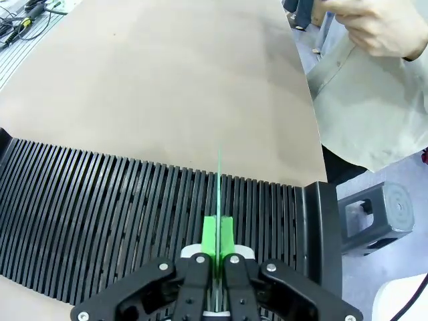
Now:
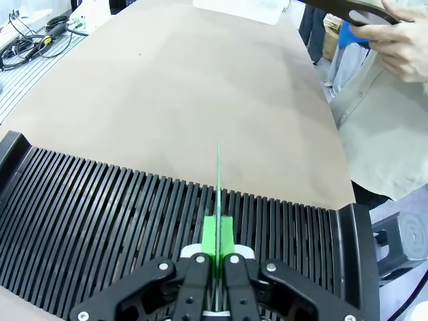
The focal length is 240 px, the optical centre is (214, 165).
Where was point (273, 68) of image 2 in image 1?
[249, 40]
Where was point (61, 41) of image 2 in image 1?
[40, 22]
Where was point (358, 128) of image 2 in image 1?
[335, 100]
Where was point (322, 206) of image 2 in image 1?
[287, 183]
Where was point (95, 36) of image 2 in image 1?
[71, 17]
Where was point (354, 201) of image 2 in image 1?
[323, 177]
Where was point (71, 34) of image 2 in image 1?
[50, 14]
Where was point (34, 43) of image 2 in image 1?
[14, 27]
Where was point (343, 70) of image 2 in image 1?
[331, 37]
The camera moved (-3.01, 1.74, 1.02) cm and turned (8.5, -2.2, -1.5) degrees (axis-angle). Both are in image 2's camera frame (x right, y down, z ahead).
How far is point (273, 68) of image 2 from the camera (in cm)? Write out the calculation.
Same point in image 1: (249, 40)
Lens distortion: too large to triangulate
Depth ≈ 50.1 cm
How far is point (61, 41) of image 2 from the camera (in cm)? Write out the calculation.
Same point in image 1: (40, 22)
Lens distortion: too large to triangulate
Depth ≈ 72.6 cm
